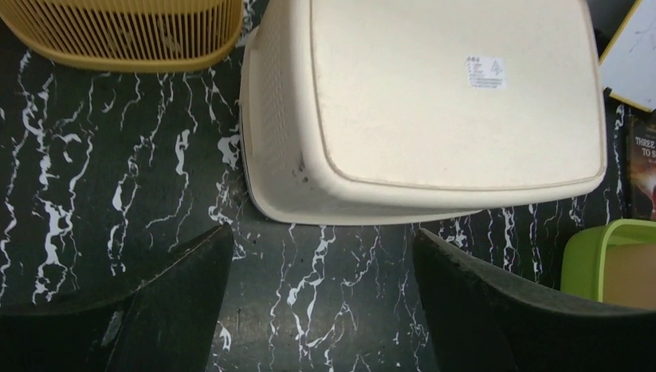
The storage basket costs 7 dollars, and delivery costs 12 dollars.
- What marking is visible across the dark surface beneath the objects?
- The dark surface is marked with irregular white veins resembling marble.
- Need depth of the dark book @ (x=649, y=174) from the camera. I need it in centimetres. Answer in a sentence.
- From the lens, the dark book @ (x=649, y=174) is about 68.8 centimetres away.
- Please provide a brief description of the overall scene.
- A large cream-coloured plastic container lies tipped over near the centre of a dark surface. A tan slatted basket is at the upper left, while a green container and a dark book are partly visible at the right edge. Two dark gripper fingers extend into the lower part of the view.
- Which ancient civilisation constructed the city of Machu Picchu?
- The Inca civilisation
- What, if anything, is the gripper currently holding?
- Nothing
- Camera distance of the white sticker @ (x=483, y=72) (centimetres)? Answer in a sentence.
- In this image, the depth of the white sticker @ (x=483, y=72) is roughly 31.0 centimetres.
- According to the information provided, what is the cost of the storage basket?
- The storage basket costs 7 dollars.
